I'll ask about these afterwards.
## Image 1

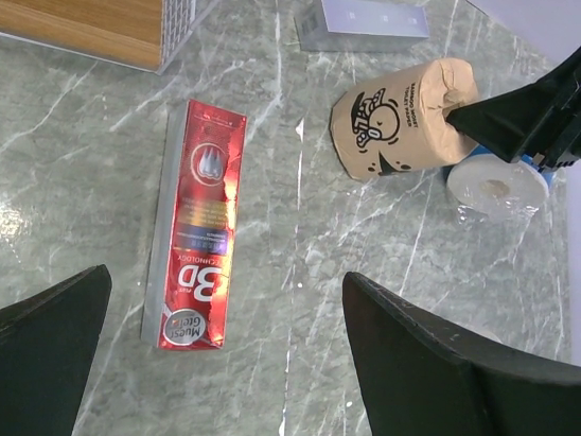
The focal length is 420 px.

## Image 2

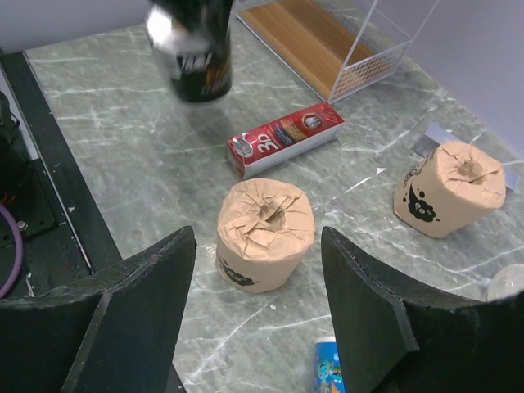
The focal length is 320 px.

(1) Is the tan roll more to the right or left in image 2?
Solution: right
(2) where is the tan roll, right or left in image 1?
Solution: right
